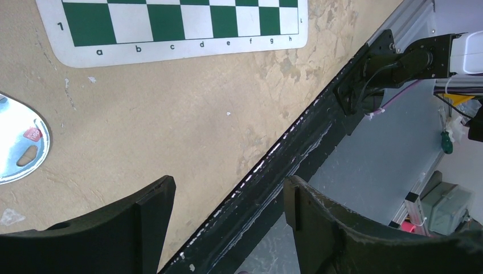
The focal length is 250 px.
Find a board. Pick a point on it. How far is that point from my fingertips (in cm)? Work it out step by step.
Where the fingertips would meet: at (232, 181), depth ≈ 14.8 cm
Board: at (171, 23), depth ≈ 27.3 cm
Ahead = object depth - fingertip depth = 27.3 - 14.8 = 12.5 cm
Right of the fingertips ≈ -7.5 cm
Down from the fingertips ≈ -15.5 cm
Distance = √(ahead² + right² + down²) = √(12.5² + (-7.5)² + (-15.5)²) = 21.3 cm
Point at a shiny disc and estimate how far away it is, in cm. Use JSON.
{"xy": [20, 140], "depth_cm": 22.2}
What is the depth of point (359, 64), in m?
0.47
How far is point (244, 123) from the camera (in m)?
0.36
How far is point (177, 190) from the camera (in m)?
0.32
